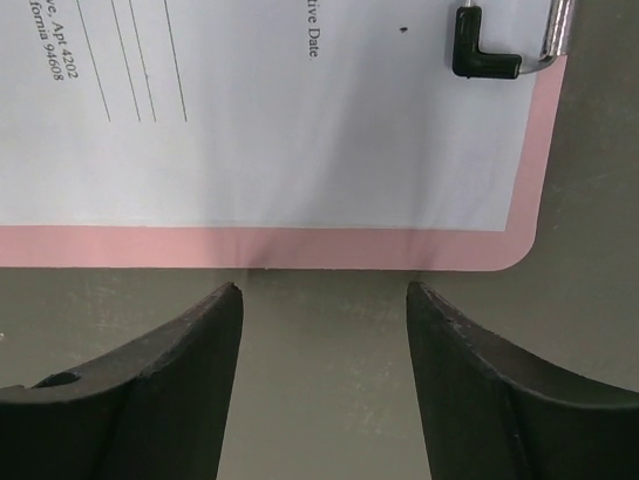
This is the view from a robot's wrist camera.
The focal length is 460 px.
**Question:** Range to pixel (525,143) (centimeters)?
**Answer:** About 12.6 cm

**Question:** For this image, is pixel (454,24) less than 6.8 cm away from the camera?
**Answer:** No

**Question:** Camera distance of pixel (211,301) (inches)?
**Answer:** About 4.9 in

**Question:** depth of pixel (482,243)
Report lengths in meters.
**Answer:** About 0.142 m

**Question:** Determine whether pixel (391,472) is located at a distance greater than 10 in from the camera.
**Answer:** No

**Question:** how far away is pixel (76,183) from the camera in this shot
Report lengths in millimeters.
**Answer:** About 142 mm

